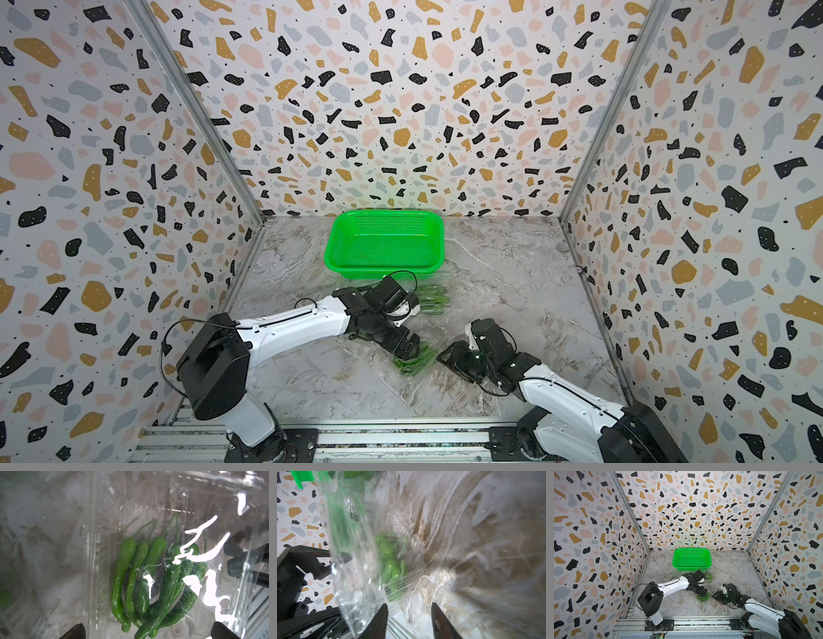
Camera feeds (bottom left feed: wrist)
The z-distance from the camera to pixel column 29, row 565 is 5.3 inches.
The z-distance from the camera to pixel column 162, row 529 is 6.0 inches.
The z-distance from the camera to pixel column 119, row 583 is 5.5 inches.
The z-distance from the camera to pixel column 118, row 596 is 5.6 inches.
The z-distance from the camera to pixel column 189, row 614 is 7.3 inches.
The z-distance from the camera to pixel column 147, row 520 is 5.9 inches.
